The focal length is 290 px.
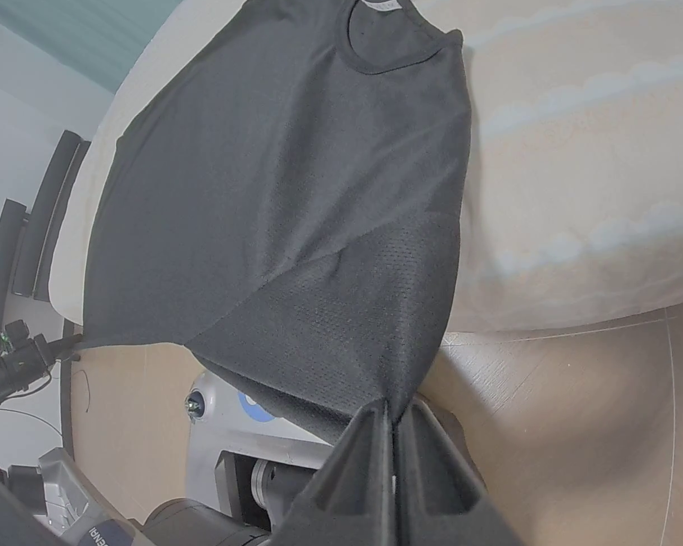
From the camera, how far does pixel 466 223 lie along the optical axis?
0.451 feet

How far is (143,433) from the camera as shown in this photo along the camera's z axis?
41.31 inches

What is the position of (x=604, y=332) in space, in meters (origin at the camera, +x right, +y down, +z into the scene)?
(0.430, 0.108, 0.363)

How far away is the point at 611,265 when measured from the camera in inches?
4.27

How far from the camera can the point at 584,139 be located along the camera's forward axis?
10.1 centimetres

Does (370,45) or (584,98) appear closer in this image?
(584,98)

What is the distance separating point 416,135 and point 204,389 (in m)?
0.48

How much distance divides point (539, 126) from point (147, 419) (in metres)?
1.47

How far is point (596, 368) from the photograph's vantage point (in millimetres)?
359

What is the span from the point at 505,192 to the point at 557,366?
43.5cm

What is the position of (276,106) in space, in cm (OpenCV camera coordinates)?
(-5.9, -13.8, 22.4)

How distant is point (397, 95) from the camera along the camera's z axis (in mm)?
164

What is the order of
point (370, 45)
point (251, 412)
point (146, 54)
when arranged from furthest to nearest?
point (146, 54) → point (251, 412) → point (370, 45)

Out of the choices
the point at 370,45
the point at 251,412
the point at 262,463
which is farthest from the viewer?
the point at 262,463

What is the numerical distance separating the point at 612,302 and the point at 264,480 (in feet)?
1.74

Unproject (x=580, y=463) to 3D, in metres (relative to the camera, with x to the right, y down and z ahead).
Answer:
(0.378, 0.328, 0.336)

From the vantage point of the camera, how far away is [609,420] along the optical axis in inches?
12.88

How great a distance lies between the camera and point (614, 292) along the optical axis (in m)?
0.13

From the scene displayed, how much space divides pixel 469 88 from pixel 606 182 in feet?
0.31

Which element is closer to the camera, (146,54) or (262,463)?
(262,463)

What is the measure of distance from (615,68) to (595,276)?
11.7cm

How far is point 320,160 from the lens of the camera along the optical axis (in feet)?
0.63
